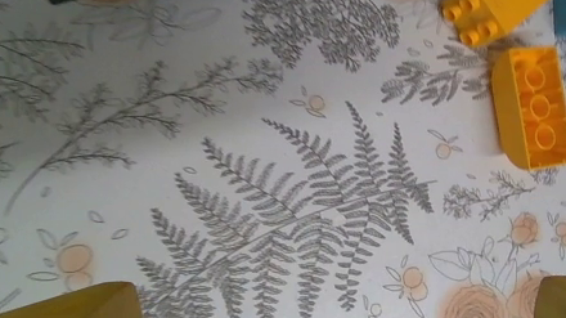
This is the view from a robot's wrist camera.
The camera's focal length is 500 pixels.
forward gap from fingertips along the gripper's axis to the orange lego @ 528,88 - 0.18 meters
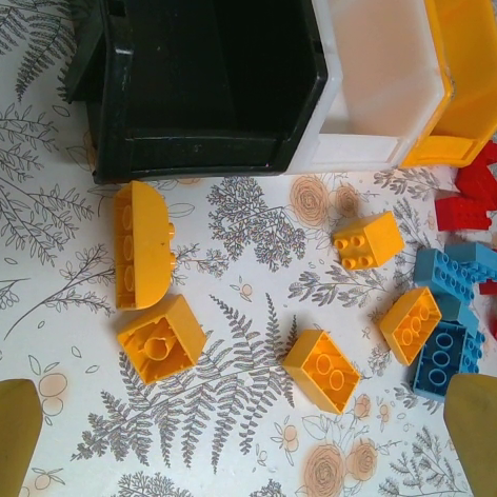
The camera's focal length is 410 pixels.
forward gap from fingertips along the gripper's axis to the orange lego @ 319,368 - 0.14 meters
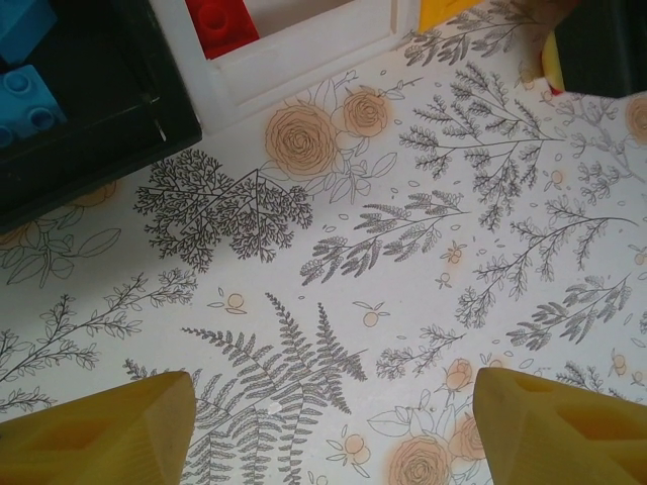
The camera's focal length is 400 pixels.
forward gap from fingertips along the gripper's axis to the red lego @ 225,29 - 0.13 meters
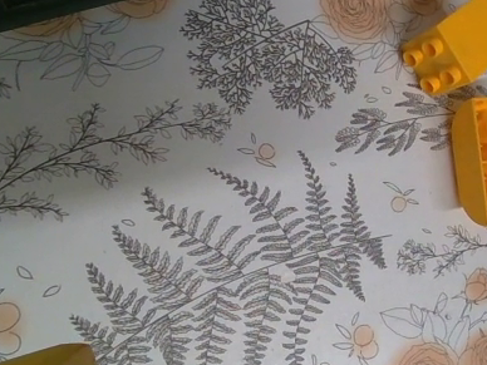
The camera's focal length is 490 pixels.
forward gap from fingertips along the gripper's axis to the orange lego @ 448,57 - 0.16 meters
